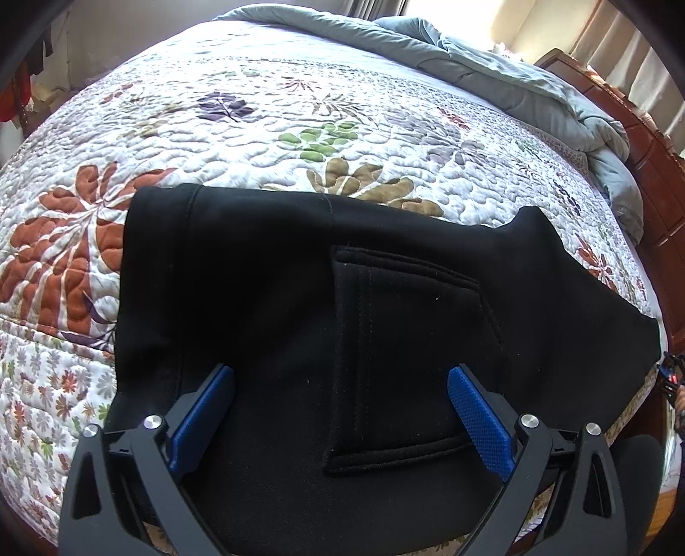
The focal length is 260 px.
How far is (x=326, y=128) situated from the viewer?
230 mm

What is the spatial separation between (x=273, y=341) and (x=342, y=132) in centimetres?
22.4

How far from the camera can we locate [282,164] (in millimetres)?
184

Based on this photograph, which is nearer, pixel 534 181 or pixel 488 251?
pixel 488 251

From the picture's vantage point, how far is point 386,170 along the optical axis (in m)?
0.212

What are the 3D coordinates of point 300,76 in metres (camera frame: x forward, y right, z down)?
(0.328, -0.070, -0.359)

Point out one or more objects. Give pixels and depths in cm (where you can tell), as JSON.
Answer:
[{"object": "grey blanket", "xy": [492, 69]}, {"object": "pants", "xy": [343, 300], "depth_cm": 10.4}, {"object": "sewn pocket", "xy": [407, 355], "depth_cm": 10.6}, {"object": "quilt", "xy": [300, 128], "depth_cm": 22.0}]

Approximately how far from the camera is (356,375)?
0.097 metres

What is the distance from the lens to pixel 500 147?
35.8 cm

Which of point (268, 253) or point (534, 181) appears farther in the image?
point (534, 181)

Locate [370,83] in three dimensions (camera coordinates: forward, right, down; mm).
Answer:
(382, 54, -394)

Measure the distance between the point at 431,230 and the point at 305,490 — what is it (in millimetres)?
139

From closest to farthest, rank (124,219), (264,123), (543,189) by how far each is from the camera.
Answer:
1. (124,219)
2. (264,123)
3. (543,189)

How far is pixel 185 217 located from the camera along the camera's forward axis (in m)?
0.094

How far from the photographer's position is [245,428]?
0.291 feet

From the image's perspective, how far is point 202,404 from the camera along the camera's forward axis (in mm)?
76

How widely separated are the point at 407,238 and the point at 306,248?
51 millimetres

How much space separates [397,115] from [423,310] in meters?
0.300
